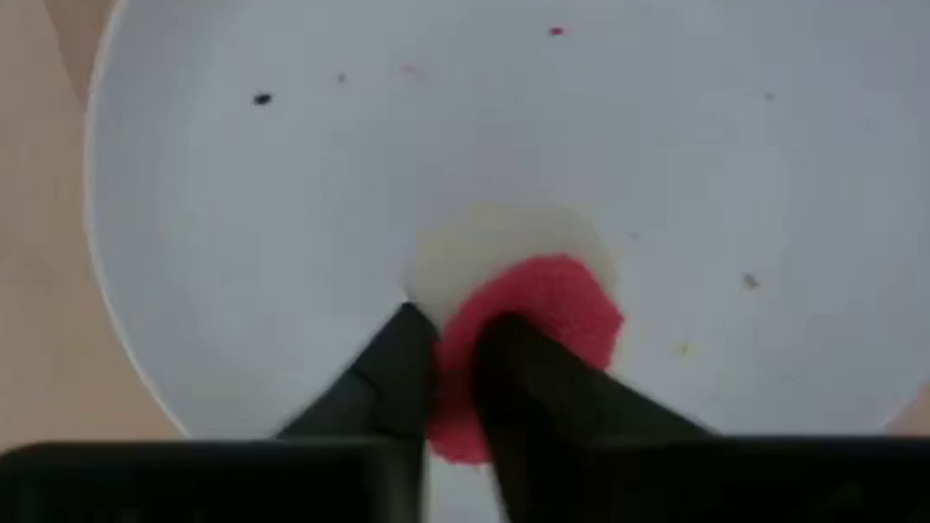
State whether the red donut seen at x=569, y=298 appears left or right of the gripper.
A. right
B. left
A. right

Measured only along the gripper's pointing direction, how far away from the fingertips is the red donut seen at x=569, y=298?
0.3 inches

